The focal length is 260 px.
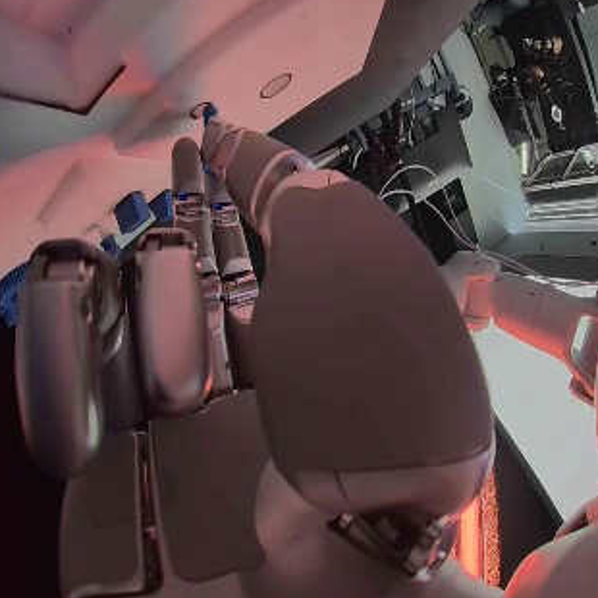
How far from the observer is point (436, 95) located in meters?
1.128

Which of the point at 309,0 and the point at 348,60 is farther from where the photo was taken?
the point at 348,60

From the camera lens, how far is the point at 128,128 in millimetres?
89

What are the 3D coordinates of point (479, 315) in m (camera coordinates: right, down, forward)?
(0.333, 0.038, 0.422)

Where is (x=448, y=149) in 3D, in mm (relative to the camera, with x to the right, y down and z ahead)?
(860, -633, 1222)

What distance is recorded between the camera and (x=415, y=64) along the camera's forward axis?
293 millimetres

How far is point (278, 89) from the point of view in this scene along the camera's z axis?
143 mm

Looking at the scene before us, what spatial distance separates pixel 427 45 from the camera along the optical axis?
9.26 inches

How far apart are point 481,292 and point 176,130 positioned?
0.502 meters

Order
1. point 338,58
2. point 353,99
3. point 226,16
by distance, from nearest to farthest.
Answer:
point 226,16, point 338,58, point 353,99

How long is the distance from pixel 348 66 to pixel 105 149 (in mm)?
193

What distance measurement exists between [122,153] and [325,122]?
31.5 centimetres

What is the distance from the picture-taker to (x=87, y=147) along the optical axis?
83 mm

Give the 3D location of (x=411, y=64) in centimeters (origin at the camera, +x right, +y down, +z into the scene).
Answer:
(16.9, -25.7, 28.5)

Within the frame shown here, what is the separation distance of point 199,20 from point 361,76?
0.767 feet

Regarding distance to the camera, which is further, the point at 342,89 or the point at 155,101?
the point at 342,89

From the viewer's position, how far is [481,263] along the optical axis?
1.362 ft

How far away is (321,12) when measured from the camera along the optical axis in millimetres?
92

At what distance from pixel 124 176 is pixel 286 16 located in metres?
0.115

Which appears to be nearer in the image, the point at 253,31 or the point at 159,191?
the point at 253,31

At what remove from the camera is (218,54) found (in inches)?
3.12

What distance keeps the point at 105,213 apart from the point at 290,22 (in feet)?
0.502

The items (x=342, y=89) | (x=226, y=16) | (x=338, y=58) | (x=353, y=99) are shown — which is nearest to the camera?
(x=226, y=16)
